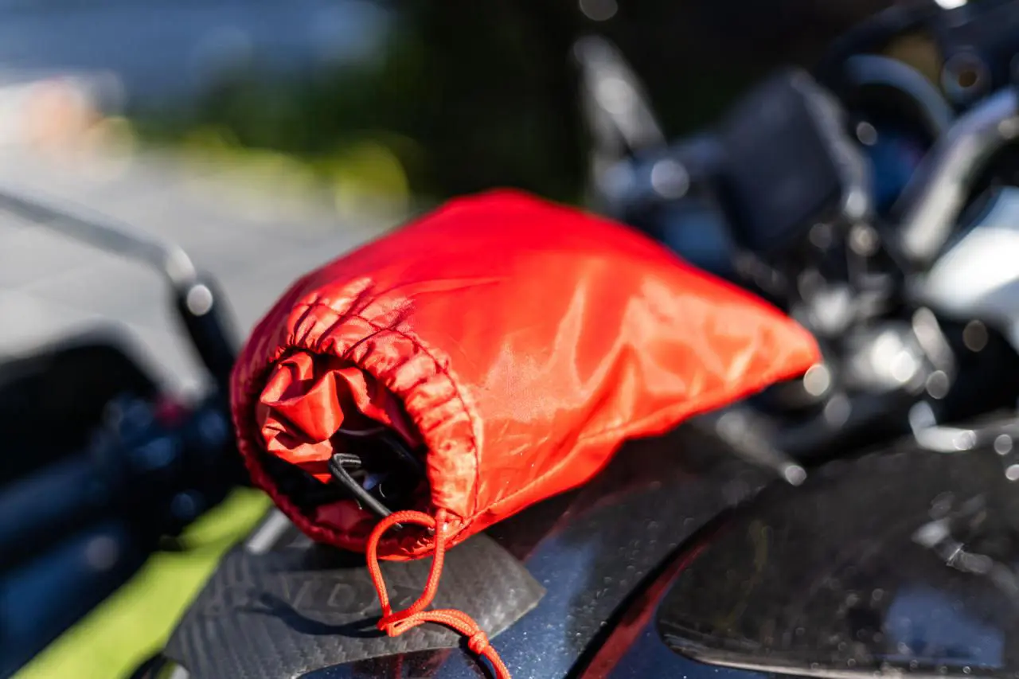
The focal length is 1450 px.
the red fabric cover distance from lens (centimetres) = 54.2
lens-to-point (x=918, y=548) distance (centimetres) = 59.6
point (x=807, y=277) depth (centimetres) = 76.8
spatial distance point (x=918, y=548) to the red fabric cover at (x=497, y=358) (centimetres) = 19.7
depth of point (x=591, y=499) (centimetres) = 60.9
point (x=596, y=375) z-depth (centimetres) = 57.0
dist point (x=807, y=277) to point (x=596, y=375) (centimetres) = 23.7
